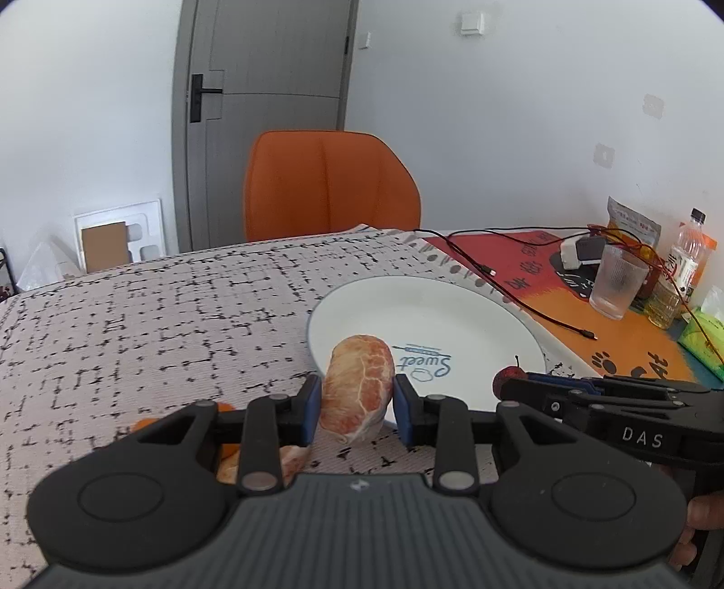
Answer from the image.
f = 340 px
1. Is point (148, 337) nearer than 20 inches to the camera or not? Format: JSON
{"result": true}
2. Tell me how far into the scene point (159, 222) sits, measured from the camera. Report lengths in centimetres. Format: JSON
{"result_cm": 137.8}
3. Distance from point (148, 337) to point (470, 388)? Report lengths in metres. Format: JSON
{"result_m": 0.300}
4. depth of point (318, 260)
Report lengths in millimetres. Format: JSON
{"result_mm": 442}
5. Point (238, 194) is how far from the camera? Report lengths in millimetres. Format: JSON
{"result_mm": 1542}
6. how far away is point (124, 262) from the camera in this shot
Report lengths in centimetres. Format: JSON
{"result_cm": 132.0}
